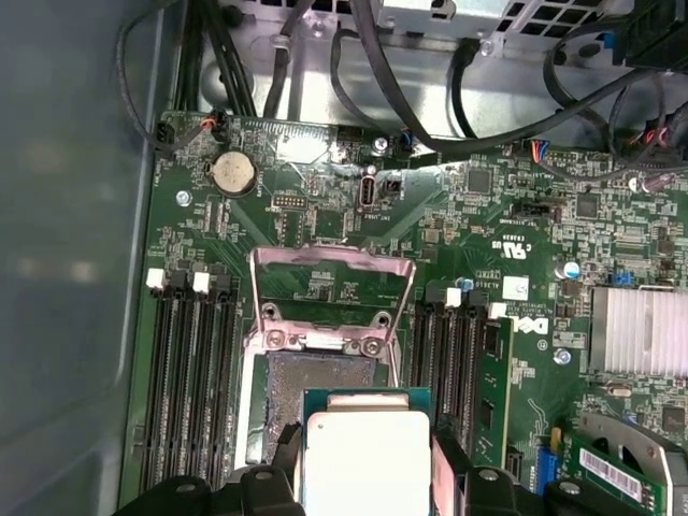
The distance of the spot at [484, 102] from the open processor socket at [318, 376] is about 6.8 inches.
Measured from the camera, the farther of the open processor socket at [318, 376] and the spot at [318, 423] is the open processor socket at [318, 376].
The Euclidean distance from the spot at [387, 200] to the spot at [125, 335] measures 5.6 inches.
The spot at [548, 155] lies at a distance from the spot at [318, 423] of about 7.0 inches.
